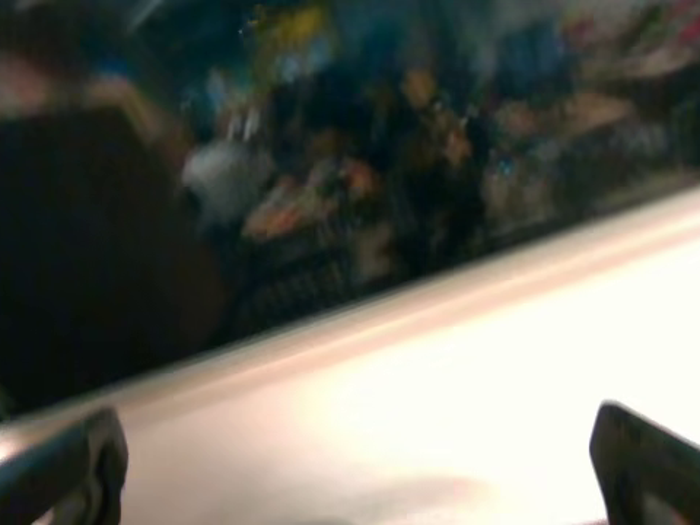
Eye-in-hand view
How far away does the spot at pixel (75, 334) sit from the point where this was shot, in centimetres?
Approximately 75 centimetres.
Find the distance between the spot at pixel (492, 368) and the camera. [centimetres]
Approximately 54 centimetres.
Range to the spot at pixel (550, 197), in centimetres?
About 72 centimetres.
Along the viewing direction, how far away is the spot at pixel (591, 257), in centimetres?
Around 51 centimetres.
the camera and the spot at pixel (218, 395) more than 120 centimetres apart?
No.
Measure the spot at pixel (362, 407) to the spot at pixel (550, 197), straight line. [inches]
Roughly 17 inches in a straight line.
